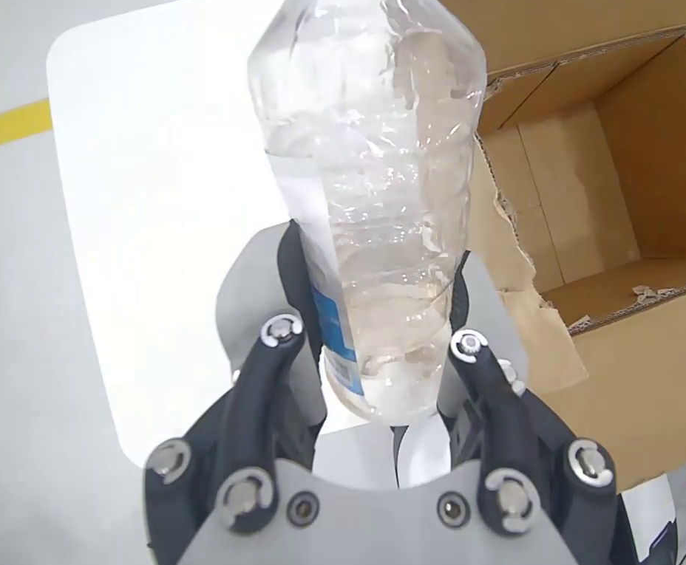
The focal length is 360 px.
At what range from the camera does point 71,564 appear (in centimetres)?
112.9

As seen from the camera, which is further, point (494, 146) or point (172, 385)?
point (172, 385)

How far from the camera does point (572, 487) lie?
0.208ft

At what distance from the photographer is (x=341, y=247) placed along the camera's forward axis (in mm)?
103

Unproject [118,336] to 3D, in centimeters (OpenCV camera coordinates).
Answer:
(-28.0, 6.7, 46.8)

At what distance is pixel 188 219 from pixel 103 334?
179mm

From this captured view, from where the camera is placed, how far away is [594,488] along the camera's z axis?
0.063 m

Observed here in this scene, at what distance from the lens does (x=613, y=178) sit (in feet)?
1.237

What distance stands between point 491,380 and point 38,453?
149.8 cm

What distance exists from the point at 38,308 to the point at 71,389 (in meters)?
0.260

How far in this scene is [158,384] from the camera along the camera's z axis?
0.468 m

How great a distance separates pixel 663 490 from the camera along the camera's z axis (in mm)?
720

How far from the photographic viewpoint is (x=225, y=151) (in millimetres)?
453

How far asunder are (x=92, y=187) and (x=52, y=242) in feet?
2.736

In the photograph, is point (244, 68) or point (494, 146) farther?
point (244, 68)

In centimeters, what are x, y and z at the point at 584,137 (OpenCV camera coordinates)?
(28.8, -17.3, 37.8)

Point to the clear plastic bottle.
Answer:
(365,126)

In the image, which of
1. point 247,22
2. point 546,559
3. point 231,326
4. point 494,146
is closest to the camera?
point 546,559
